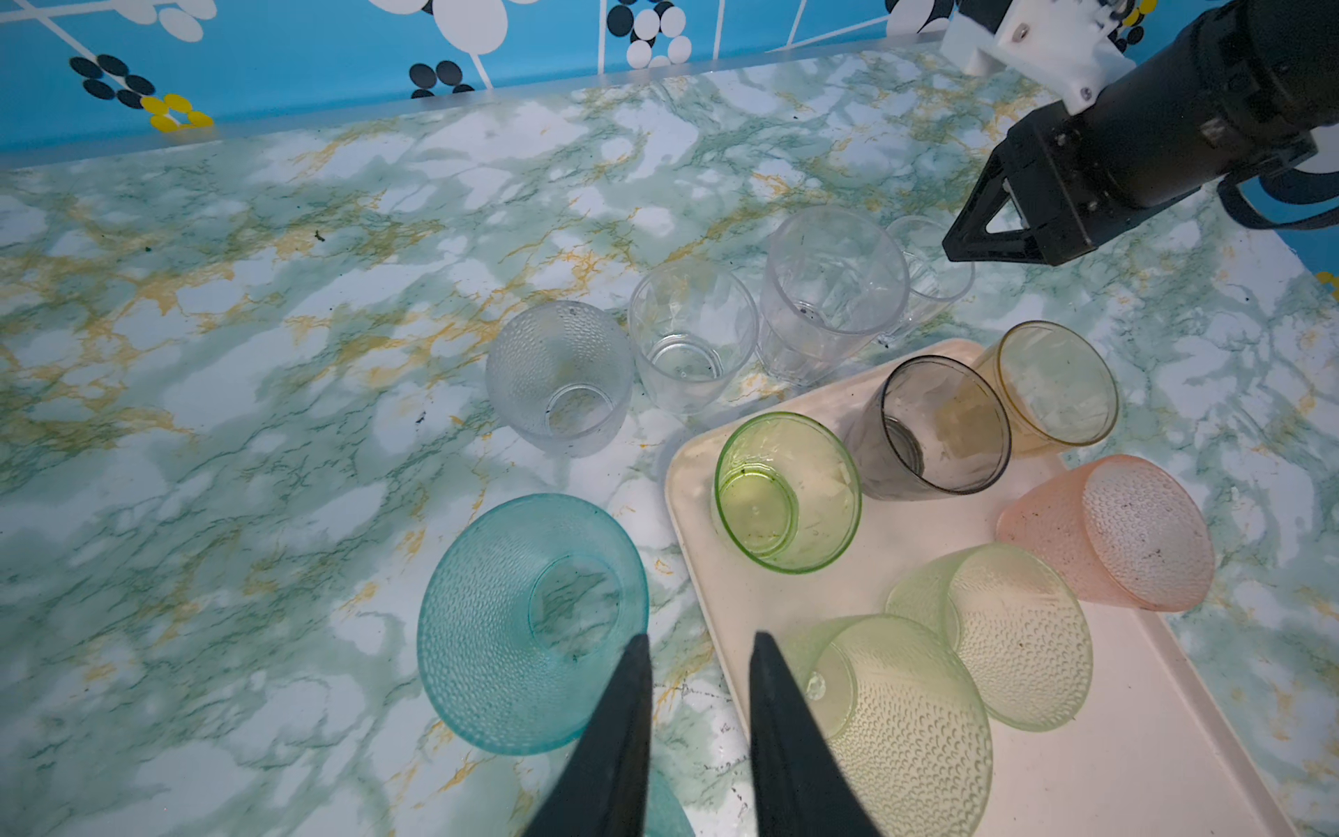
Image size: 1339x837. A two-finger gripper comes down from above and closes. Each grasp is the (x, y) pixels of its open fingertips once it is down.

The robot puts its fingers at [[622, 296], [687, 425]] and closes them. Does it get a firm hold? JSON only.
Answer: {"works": true}

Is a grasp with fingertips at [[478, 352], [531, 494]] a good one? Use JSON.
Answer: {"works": false, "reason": "slips"}

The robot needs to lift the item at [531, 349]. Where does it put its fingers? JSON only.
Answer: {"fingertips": [[616, 308], [665, 421]]}

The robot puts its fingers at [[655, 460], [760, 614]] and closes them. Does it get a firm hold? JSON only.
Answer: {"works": false, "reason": "slips"}

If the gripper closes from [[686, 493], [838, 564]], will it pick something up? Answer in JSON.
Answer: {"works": true}

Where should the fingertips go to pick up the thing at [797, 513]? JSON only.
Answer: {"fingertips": [[713, 451], [792, 582]]}

